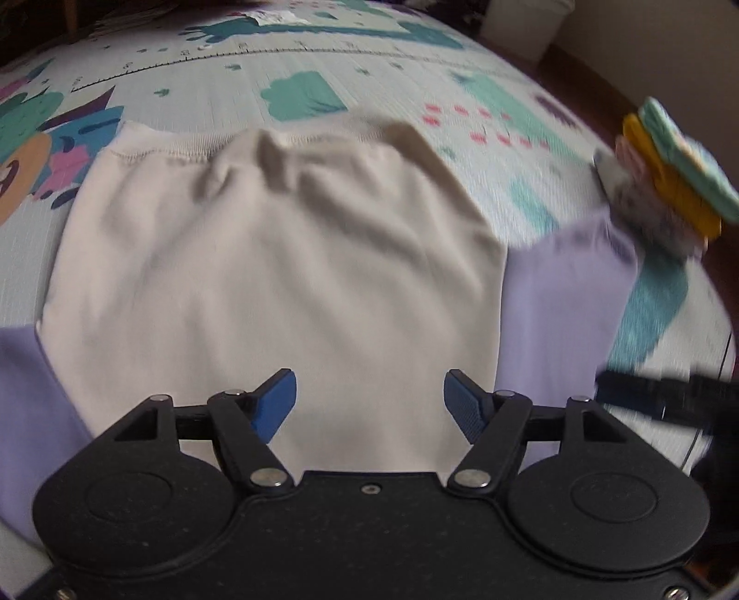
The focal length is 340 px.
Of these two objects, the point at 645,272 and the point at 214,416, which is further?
the point at 645,272

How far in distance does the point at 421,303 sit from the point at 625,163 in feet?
1.506

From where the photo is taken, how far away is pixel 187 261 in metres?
0.172

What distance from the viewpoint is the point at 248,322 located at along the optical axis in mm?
162

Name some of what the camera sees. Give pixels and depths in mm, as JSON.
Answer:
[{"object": "lilac sleeve", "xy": [568, 300], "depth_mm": 228}, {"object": "patterned play mat", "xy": [369, 74], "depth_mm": 380}]

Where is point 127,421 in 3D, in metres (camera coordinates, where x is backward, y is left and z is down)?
(-0.072, 0.066, 0.033)

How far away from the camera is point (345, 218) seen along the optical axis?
0.710 ft

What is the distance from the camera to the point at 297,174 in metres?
0.231

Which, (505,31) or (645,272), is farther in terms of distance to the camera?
(505,31)

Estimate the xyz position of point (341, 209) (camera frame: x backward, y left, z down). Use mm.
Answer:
(-221, 20, -60)

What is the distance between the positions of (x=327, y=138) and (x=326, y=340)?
7.25 inches

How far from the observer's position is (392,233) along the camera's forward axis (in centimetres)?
21.8

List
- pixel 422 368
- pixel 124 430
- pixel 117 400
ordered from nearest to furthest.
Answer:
1. pixel 124 430
2. pixel 117 400
3. pixel 422 368

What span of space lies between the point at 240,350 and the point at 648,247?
1.582 ft

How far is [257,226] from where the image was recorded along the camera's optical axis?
0.197m

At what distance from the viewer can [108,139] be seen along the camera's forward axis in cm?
21.5

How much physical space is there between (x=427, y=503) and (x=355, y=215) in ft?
0.625

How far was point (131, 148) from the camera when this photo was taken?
0.213 m
